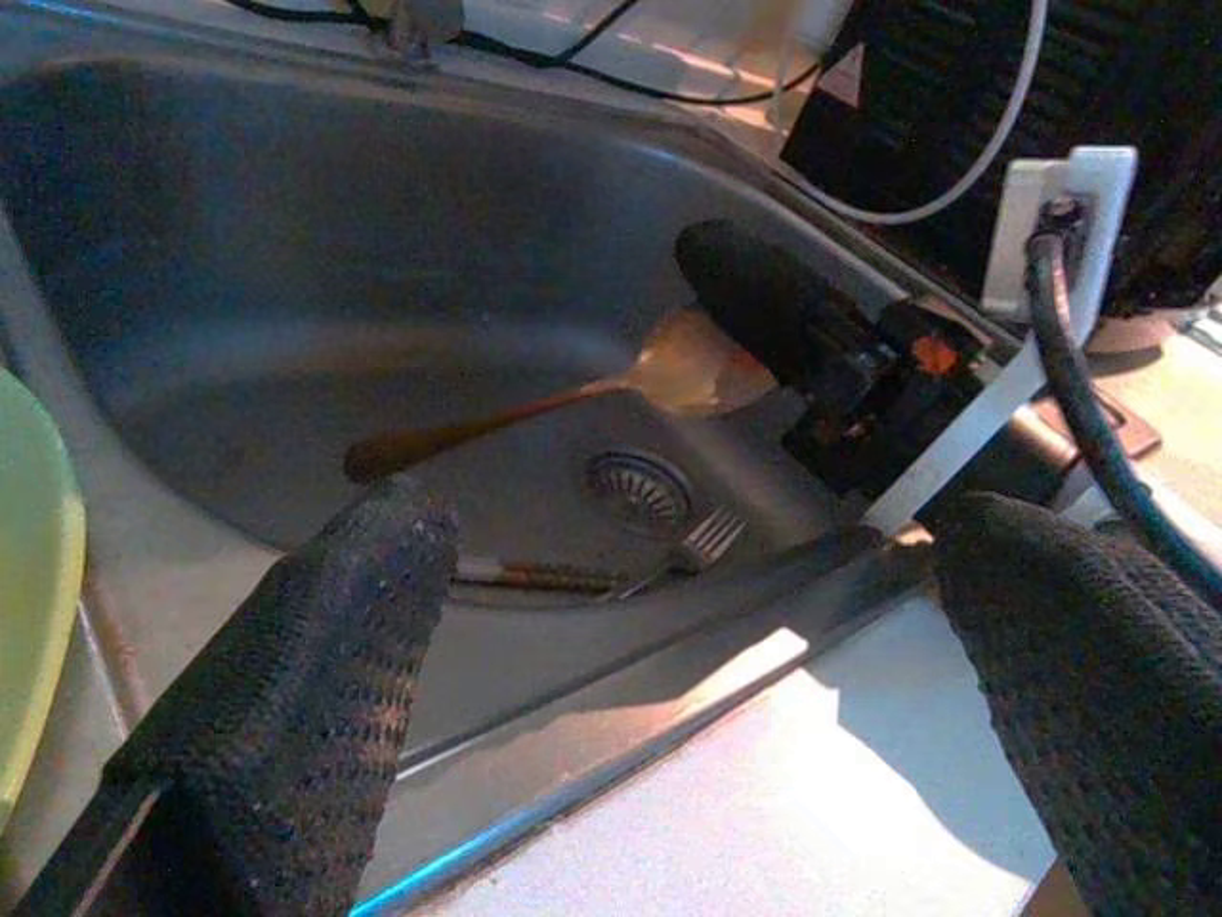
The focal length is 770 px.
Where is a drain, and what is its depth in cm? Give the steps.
Position in the image: (638, 488)
Edges: (587, 465), (689, 516)
Size in the image = sqrt((689 - 587)**2 + (516 - 465)**2) = 114 px
Real size ~ 8.5 cm
Distance from the camera = focal length * real size / size in the image = 770 * 8.5 / 114 = 57.4 cm
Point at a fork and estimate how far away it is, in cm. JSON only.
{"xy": [718, 530], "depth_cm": 56.9}
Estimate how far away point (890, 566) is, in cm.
26.9
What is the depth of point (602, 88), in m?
0.602
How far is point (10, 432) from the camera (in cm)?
15.8
